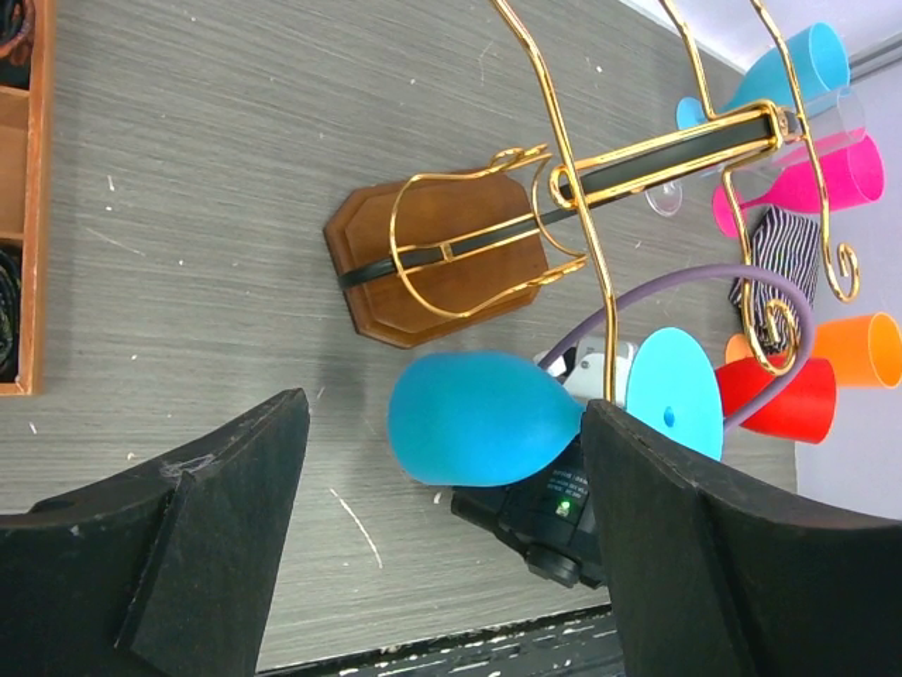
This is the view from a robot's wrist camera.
[request] find the forward offset of the wooden tray at pixel (26,112) from the fingertips along the tool axis
Answer in mm. Format: JSON
[reply] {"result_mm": 228}
[request] In this wrist-cam shot, is the wooden tray at pixel (26,112) on the left or the right side of the fingers? Format: JSON
[reply] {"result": "left"}
